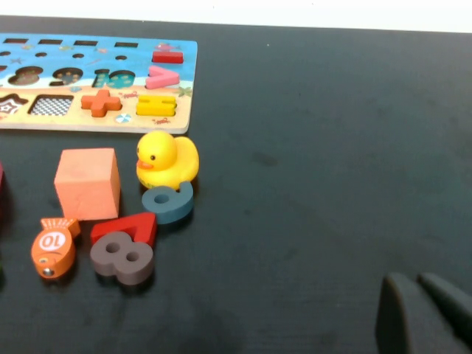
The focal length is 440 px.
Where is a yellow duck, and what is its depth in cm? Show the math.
Position in the image: (167, 158)
Opposite edges: (138, 160), (198, 160)
Size in pixels = 198 − 138 = 60 px
Actual size ≈ 4.3 cm
Distance from the camera = focal length × actual size ÷ size in pixels = 440 × 4.3 ÷ 60 = 31.5 cm
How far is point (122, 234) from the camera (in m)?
0.27
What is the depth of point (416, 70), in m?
0.46
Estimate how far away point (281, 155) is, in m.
0.35
